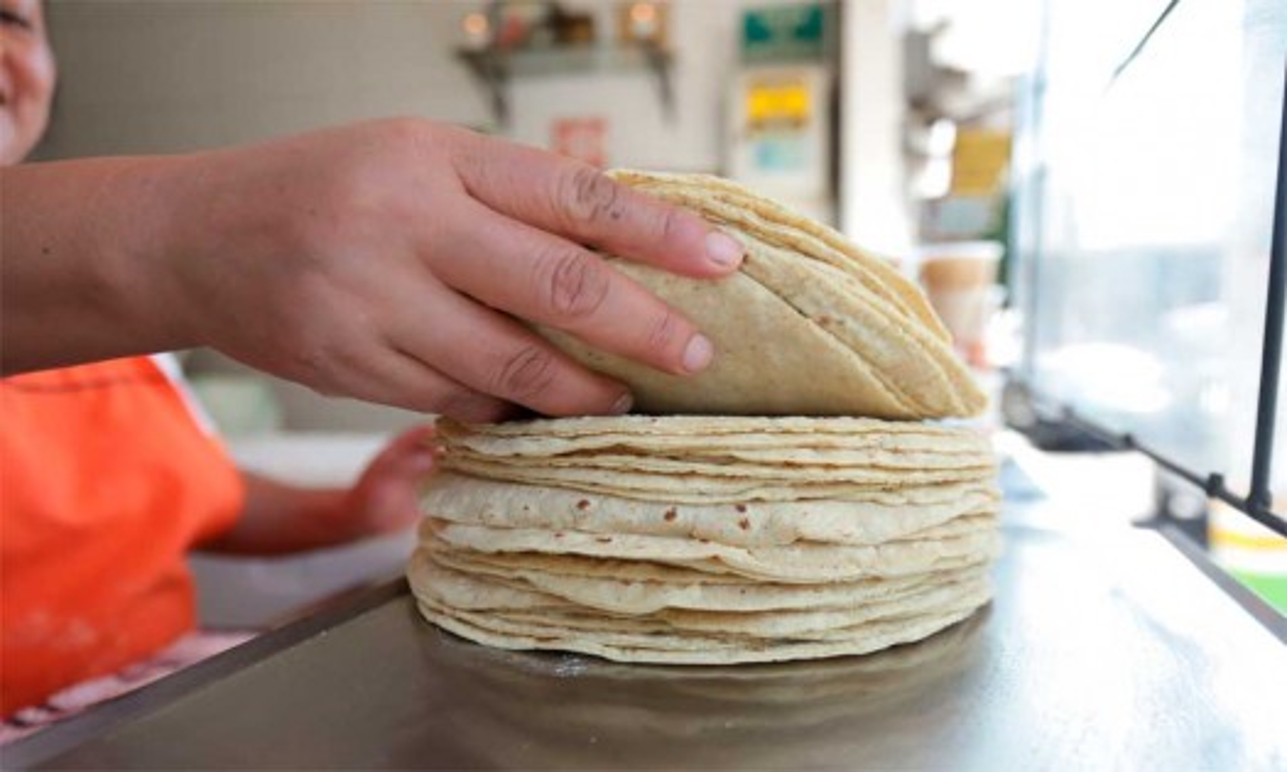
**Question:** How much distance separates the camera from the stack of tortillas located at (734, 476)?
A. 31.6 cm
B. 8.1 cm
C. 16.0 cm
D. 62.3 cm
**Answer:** A

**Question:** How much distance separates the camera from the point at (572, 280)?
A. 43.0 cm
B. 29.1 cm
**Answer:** B

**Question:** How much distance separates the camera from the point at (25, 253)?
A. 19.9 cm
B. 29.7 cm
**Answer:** B

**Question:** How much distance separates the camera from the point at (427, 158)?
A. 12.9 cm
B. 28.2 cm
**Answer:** B

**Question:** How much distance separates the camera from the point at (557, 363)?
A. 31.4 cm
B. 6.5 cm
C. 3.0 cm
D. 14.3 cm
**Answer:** A

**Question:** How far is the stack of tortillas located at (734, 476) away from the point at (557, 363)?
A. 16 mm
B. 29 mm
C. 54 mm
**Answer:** C

